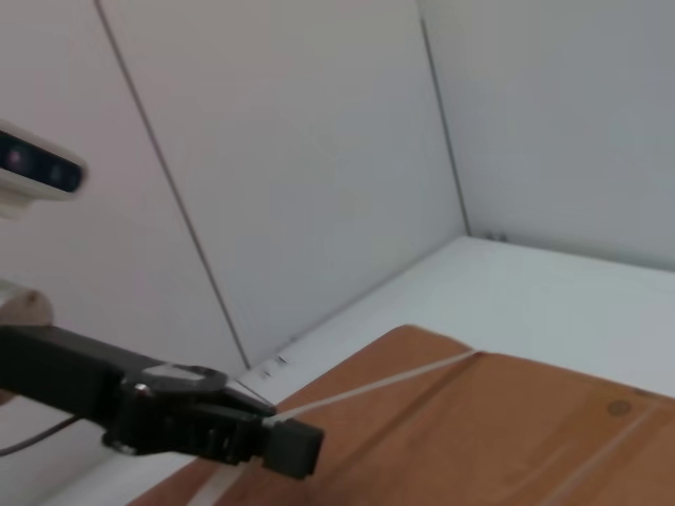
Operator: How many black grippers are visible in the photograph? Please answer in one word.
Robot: One
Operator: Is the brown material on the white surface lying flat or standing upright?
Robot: Lying flat
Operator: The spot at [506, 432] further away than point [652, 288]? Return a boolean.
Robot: False
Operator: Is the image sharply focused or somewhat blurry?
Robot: Somewhat blurry
